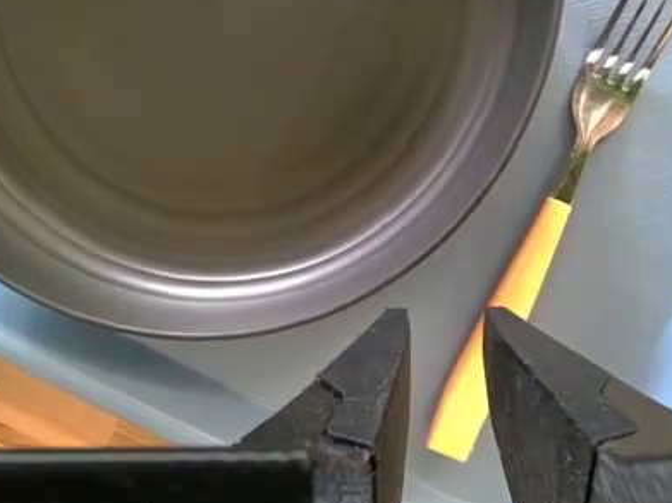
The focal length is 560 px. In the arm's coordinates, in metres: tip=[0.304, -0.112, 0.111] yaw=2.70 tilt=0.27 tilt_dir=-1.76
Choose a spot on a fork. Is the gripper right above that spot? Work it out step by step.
Fork: pixel (569, 182)
Where the gripper would land: (444, 252)
Gap right in the image ≈ 0.048 m
Gap up in the image ≈ 0.028 m
Image right, in the arm's axes = (cos(yaw), sin(yaw)) = (cos(2.70), sin(2.70)) = (-0.904, 0.427)
Image up, in the arm's axes = (-sin(yaw), cos(yaw)) = (-0.427, -0.904)
Move = gap right * image right + gap up * image up = 0.048 * (-0.904, 0.427) + 0.028 * (-0.427, -0.904) = (-0.055, -0.005) m
Target = tip + move = (0.304, -0.112) + (-0.055, -0.005) = (0.249, -0.117) m
Distance to move = sqrt((-0.055)^2 + (-0.005)^2) = 0.055 m
Lined up (within 0.02 m)? 0.055 >= 0.02, so no
